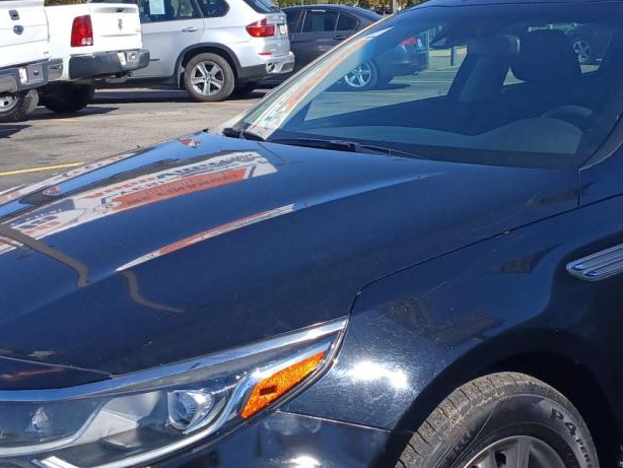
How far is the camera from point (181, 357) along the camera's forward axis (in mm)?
2287

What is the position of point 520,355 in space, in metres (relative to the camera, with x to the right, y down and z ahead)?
(0.46, 0.27, 2.58)

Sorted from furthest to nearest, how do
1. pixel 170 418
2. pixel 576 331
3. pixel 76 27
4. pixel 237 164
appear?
pixel 76 27 → pixel 237 164 → pixel 576 331 → pixel 170 418

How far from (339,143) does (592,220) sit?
95cm

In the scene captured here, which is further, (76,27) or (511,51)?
(76,27)

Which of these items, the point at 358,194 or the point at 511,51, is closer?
the point at 358,194

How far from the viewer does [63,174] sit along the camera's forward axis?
3.90 metres

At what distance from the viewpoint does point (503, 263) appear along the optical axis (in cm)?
260

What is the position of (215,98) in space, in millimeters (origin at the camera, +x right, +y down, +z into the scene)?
(-1427, -2022, 17552)

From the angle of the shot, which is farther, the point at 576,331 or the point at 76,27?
the point at 76,27

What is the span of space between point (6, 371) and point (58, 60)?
11739mm

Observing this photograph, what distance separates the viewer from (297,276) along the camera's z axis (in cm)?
247

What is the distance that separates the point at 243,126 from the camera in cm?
402

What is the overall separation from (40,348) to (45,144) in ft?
33.8

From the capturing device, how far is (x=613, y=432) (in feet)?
9.36

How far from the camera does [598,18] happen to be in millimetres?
3545

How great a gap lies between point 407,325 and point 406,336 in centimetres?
3

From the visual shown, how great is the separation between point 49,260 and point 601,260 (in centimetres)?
130

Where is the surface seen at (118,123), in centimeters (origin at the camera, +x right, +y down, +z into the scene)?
(-234, -135, 1436)

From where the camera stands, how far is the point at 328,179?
10.1 feet

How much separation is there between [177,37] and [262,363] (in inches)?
622

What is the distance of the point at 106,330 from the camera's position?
239 cm

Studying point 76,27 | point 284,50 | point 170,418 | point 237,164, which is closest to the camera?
point 170,418
